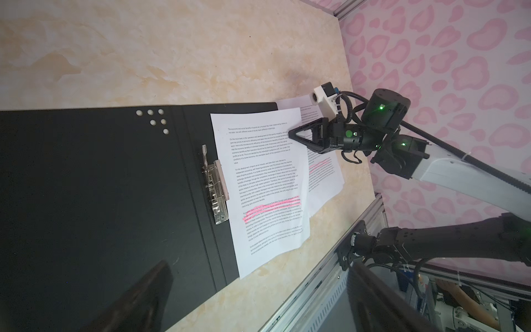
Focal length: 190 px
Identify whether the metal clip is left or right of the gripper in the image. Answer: Left.
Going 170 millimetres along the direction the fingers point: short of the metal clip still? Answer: Yes.
